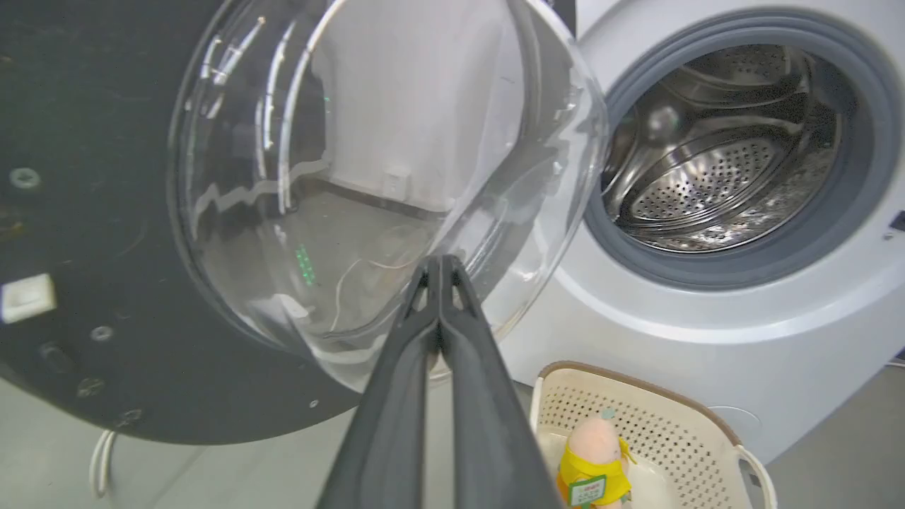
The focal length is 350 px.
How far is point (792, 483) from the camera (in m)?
0.57
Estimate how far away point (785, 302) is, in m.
0.45
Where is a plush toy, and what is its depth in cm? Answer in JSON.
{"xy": [592, 479], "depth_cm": 41.8}
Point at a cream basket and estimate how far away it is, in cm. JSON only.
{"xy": [689, 453], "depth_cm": 52.9}
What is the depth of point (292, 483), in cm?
50.8
